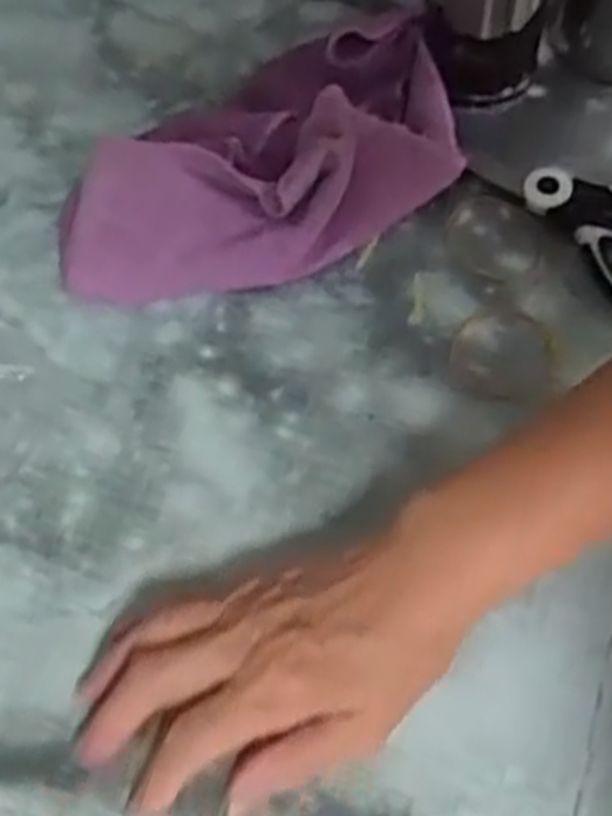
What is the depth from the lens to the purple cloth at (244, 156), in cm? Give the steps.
Opposite edges: (60, 276), (446, 90)
Physical size parallel to the image plane: about 23.1 cm
Size in pixels = sqrt((446 - 60)^2 + (276 - 90)^2) = 428 px
Focal length: about 1060 px
Distance from the camera = focal length * physical size / size in pixels = 1060 * 23.1 / 428 = 57.2 cm
